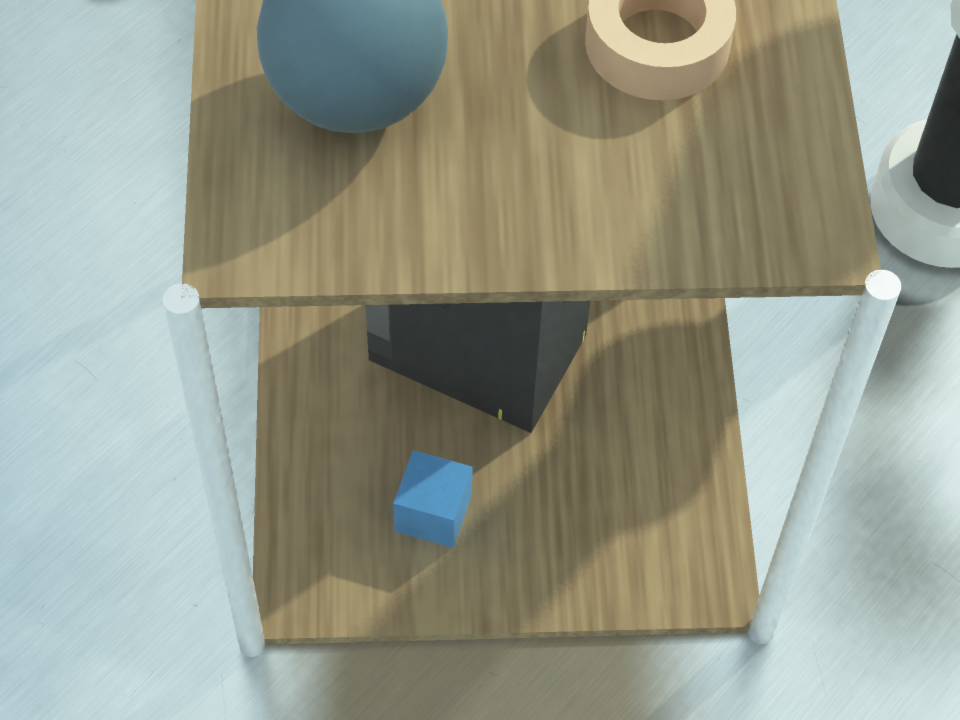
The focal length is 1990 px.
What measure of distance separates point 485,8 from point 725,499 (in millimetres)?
326

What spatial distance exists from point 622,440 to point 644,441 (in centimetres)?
1.1

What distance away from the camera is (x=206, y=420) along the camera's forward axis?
0.74m

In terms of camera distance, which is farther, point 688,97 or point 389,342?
point 389,342

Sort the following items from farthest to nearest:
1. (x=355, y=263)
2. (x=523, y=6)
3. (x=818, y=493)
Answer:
1. (x=818, y=493)
2. (x=523, y=6)
3. (x=355, y=263)

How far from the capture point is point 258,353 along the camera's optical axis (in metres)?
1.01

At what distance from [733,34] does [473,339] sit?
0.819 feet

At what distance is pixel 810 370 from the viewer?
3.354 feet

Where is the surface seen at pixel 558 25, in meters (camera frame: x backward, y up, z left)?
(-0.744, 0.125, -0.029)

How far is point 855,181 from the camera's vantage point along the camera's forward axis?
0.71 metres

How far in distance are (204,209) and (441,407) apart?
12.61 inches

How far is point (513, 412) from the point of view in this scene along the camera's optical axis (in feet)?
3.23

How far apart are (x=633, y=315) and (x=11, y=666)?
355 mm

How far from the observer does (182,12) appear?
44.74 inches

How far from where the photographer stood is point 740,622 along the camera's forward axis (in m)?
0.94

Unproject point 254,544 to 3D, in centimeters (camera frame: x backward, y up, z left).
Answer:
(-95.9, -8.9, 10.8)

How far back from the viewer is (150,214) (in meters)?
1.06

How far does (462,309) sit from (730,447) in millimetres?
162

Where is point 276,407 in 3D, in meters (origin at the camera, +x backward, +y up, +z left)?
(-0.998, -0.024, 0.102)

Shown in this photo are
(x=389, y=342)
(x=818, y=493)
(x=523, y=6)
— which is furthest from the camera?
(x=389, y=342)

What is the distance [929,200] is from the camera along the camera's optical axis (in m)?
1.04

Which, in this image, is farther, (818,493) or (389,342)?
(389,342)
